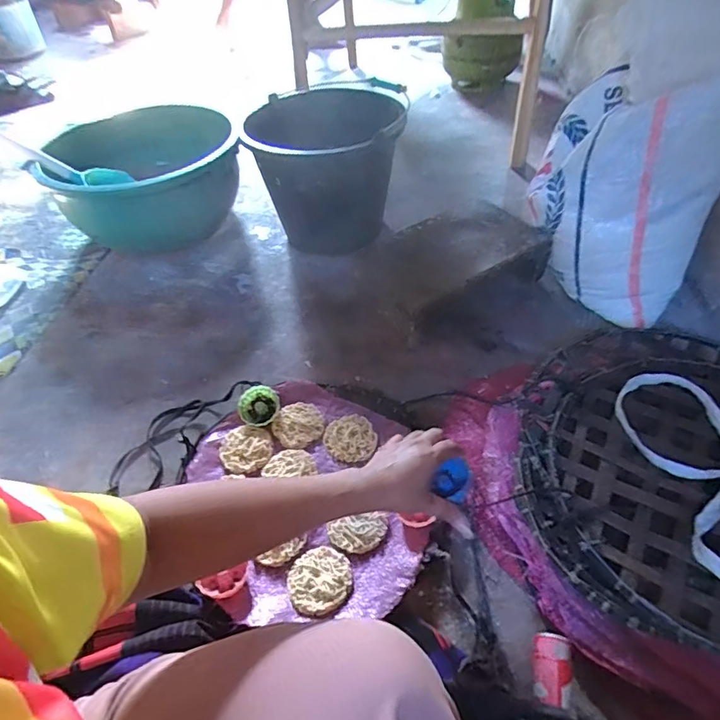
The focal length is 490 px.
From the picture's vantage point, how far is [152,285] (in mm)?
1035

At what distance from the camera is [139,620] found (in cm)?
53.7

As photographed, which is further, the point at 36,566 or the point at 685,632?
the point at 685,632

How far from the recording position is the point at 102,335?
0.936 metres

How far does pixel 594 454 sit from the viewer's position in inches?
23.32

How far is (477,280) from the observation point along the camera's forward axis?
0.805 metres

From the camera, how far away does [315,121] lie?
3.475ft

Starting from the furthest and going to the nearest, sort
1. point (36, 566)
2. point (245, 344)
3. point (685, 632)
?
point (245, 344) > point (685, 632) > point (36, 566)

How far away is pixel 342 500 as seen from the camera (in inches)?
18.20

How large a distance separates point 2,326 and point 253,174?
60.1 cm

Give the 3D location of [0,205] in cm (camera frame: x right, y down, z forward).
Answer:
(-93.1, -39.9, 125.6)

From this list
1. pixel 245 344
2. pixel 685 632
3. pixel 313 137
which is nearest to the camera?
pixel 685 632

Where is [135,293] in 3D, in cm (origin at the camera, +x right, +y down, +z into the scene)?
(-47.5, -14.0, 102.5)

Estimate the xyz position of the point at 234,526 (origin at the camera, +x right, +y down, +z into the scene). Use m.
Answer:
(-0.107, 0.142, 0.414)

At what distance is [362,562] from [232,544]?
22.0 centimetres

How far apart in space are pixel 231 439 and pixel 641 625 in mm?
549

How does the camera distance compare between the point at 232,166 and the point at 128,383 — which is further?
the point at 232,166

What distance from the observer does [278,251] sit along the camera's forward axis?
1058mm

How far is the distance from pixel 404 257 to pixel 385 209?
0.844 ft

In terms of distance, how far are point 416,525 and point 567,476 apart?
0.191 meters

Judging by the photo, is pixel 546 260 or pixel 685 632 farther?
pixel 546 260

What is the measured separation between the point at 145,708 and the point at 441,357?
0.596m

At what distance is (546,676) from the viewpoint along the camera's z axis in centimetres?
46.5
